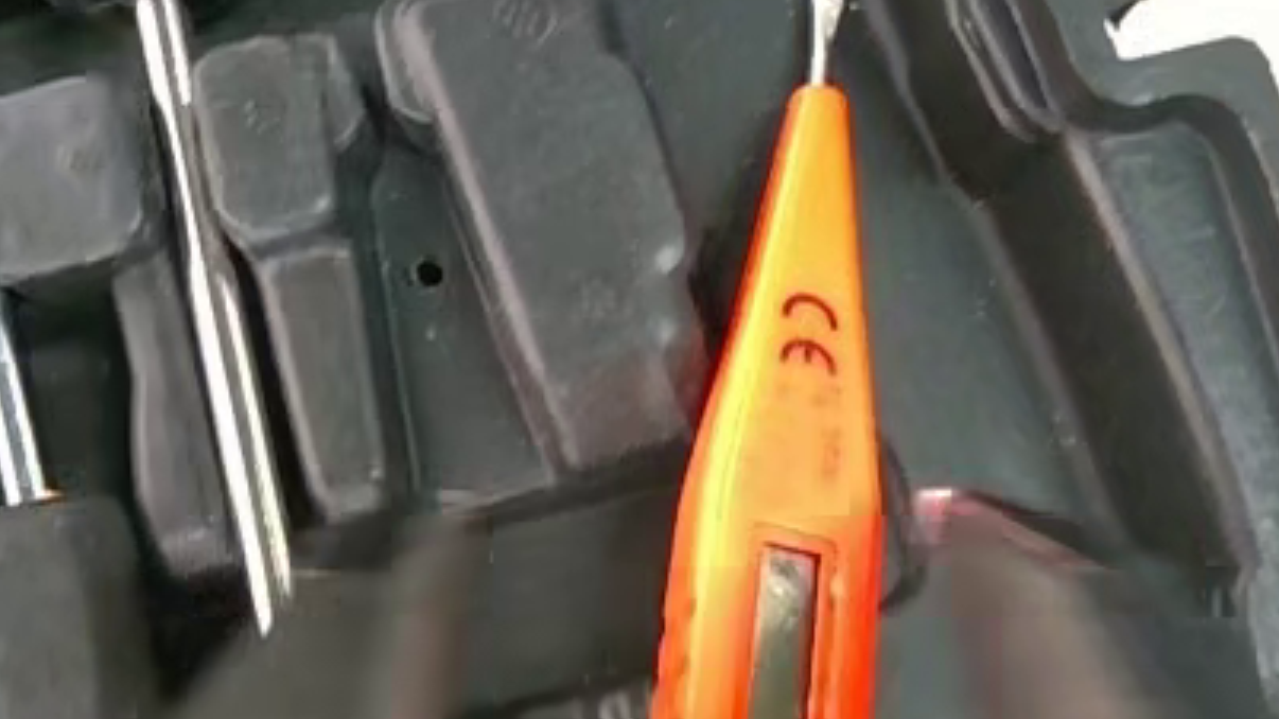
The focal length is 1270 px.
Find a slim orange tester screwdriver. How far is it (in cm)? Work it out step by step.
Position in the image: (758, 660)
Edge pixels: (671, 576), (876, 602)
Apparent size = sqrt((876 - 671)^2 + (602 - 576)^2) = 207 px
Physical size ≈ 1.7 cm
Distance from the camera = focal length * physical size / apparent size = 1270 * 1.7 / 207 = 10.4 cm
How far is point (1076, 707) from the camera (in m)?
0.080
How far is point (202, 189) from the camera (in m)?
0.121
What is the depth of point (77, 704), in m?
0.111
